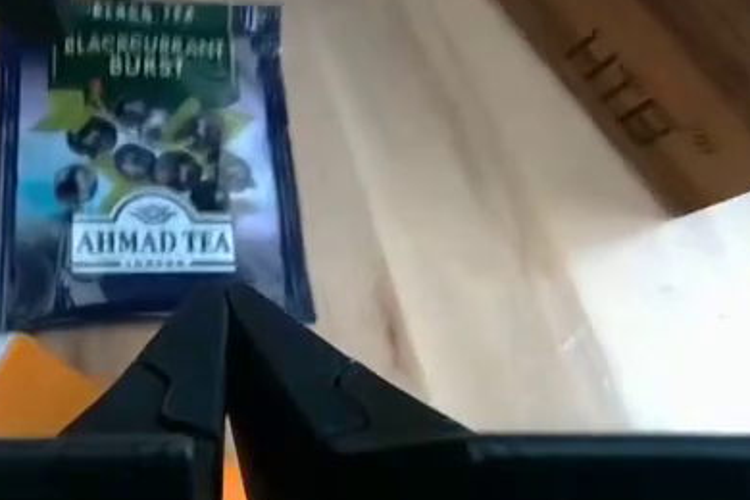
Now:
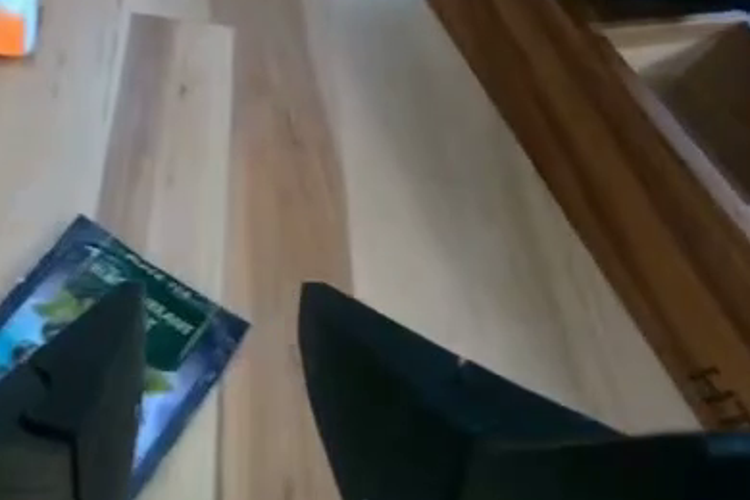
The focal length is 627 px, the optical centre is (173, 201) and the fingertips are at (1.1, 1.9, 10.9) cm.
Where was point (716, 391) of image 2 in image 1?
[596, 61]
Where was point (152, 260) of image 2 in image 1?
out of view
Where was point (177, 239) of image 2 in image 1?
out of view
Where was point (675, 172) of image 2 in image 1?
out of view
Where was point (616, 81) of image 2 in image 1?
out of view
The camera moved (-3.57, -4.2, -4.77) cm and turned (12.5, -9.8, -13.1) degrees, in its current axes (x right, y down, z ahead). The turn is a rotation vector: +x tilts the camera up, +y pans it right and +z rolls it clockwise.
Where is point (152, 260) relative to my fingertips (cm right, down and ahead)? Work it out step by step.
Same point in image 1: out of view, so can't triangulate
Estimated depth ≈ 20.2 cm
Right of the camera = (x − centre x) × depth ÷ focal length = (152 − 173) × 20.2 ÷ 627 = -0.7 cm
Down from the camera = (y − centre y) × depth ÷ focal length = (260 − 201) × 20.2 ÷ 627 = 1.9 cm
Offset = (right, down, depth) − fingertips = (-0.7, 1.9, 20.2) − (1.1, 1.9, 10.9) = (-1.8, 0.0, 9.3) cm
If I closed now, would that point be between the fingertips? no
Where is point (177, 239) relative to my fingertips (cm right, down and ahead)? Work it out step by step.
Same point in image 1: out of view, so can't triangulate
Estimated depth ≈ 20.8 cm
Right of the camera = (x − centre x) × depth ÷ focal length = (177 − 173) × 20.8 ÷ 627 = 0.1 cm
Down from the camera = (y − centre y) × depth ÷ focal length = (239 − 201) × 20.8 ÷ 627 = 1.3 cm
Offset = (right, down, depth) − fingertips = (0.1, 1.3, 20.8) − (1.1, 1.9, 10.9) = (-1.0, -0.6, 9.9) cm
If I closed now, would that point be between the fingertips? no
